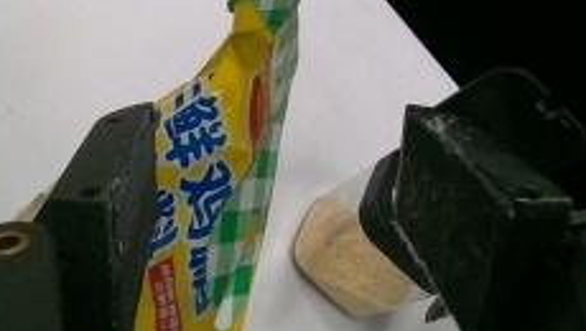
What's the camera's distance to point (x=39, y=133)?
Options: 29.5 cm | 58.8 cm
29.5 cm
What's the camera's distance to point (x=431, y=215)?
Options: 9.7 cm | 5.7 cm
9.7 cm
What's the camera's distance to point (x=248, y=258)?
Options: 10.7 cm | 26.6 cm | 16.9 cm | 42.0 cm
10.7 cm
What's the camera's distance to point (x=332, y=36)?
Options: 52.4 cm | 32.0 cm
52.4 cm
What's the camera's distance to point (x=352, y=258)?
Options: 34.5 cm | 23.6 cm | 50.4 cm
34.5 cm
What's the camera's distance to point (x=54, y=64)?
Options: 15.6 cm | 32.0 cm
32.0 cm
